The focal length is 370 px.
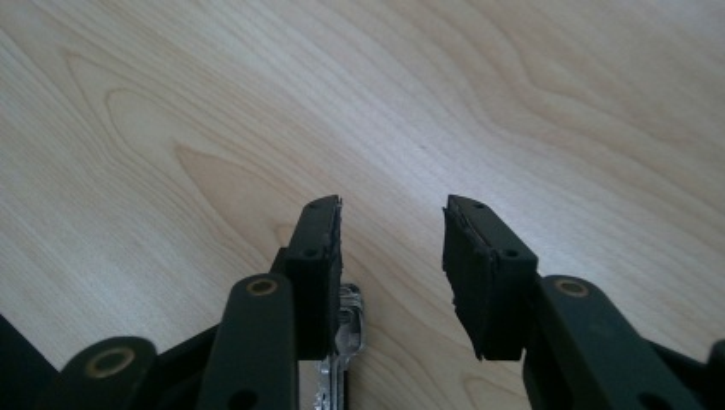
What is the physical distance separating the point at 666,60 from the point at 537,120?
63mm

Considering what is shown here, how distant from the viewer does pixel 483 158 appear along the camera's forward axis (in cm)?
15.9

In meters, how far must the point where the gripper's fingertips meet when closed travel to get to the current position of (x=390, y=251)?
0.045

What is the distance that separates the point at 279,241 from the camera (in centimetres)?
15.6

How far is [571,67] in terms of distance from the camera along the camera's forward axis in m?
0.162

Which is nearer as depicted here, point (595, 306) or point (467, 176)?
point (595, 306)

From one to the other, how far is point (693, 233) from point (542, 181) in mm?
65

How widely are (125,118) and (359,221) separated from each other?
11.4 cm

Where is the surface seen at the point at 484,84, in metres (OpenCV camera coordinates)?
(0.054, -0.053, 0.162)

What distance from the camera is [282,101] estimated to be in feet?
0.538

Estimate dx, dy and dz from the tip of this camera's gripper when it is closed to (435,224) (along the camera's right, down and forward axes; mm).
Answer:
(22, 2, 43)

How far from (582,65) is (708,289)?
0.106 m

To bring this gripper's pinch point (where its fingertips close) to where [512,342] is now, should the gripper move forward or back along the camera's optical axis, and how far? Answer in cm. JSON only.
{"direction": "back", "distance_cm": 3.6}

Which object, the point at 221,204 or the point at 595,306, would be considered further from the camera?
the point at 221,204

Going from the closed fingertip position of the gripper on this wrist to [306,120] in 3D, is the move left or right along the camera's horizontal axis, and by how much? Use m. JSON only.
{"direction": "left", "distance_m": 0.033}

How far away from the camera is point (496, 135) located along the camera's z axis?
0.160 metres

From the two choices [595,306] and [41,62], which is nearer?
[595,306]

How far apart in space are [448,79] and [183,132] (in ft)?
0.390

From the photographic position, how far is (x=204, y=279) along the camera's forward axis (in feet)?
0.509

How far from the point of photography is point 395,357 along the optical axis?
150 mm

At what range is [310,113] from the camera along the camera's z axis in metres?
0.163

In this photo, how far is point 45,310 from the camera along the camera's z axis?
155 millimetres

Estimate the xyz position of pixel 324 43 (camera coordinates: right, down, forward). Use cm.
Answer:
(-1.7, -7.2, 16.7)

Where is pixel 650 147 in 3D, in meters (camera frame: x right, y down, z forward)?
(0.123, -0.024, 0.158)

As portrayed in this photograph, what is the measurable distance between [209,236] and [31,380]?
92mm
